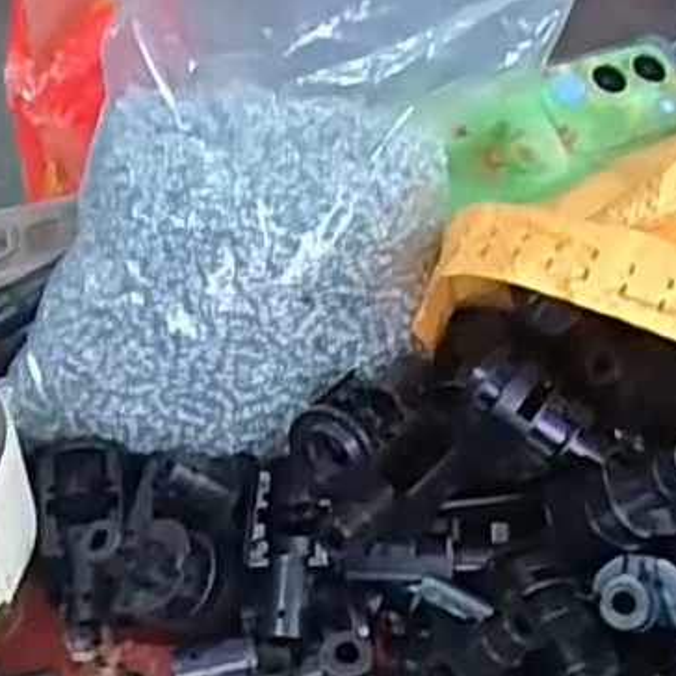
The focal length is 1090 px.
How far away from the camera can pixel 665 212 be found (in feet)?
0.903

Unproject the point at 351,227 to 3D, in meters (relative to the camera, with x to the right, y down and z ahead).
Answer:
(0.004, -0.032, 0.313)

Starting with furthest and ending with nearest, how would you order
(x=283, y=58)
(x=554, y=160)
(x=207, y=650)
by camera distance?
(x=554, y=160), (x=283, y=58), (x=207, y=650)

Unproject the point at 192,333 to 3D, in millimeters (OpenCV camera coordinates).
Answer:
(-42, -1, 316)

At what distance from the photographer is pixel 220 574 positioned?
1.024ft

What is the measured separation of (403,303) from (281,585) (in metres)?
0.092

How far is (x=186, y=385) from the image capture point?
0.321m

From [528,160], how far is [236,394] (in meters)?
0.163

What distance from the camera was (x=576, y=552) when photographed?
29.5cm

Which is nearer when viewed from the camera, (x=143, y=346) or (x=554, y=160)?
(x=143, y=346)

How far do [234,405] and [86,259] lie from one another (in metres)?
0.064

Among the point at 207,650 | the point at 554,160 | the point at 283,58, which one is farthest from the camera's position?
the point at 554,160

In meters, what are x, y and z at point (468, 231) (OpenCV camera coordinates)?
(0.035, -0.029, 0.292)

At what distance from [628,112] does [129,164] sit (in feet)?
0.687

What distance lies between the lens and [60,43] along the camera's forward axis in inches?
26.61

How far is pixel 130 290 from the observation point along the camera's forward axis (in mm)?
318

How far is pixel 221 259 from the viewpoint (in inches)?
12.15

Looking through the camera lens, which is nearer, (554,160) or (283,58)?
(283,58)

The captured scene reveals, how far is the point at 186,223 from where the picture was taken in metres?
0.310

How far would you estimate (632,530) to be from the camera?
28.6cm

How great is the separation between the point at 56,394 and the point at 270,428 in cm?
6.7

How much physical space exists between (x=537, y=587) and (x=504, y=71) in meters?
0.161

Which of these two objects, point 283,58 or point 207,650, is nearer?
point 207,650
